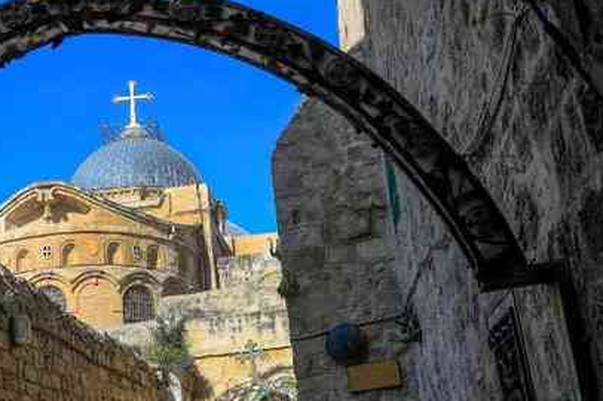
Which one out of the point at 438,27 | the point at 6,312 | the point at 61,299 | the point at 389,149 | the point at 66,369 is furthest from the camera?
the point at 61,299

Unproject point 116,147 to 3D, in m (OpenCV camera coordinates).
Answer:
(-9.23, -2.62, 43.60)

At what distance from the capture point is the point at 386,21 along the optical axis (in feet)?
22.5

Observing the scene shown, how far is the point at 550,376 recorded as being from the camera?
327 cm

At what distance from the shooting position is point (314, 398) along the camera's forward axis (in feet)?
27.3

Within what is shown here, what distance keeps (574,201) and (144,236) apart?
31697mm

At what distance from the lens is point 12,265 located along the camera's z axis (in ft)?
106

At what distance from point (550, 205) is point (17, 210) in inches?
1266

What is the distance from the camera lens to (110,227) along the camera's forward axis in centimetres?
3291

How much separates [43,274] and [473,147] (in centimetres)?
2974

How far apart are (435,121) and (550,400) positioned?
2.14 m

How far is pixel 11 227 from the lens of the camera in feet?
109

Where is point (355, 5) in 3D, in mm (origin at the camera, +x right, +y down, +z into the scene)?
(585, -2109, 9538)

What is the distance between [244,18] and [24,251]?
100ft

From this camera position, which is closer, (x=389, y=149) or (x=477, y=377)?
(x=389, y=149)

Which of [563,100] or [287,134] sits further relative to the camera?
[287,134]

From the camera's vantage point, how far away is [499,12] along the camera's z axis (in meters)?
3.38

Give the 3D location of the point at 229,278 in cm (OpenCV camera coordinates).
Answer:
(-215, 233, 2591)

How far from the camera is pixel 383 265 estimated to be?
28.8 feet

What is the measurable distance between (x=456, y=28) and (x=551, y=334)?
5.48 feet

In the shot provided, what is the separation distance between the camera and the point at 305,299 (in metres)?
8.67

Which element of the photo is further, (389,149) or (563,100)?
(389,149)

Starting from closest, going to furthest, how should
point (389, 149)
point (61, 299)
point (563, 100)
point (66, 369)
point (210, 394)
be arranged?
point (563, 100)
point (389, 149)
point (66, 369)
point (210, 394)
point (61, 299)
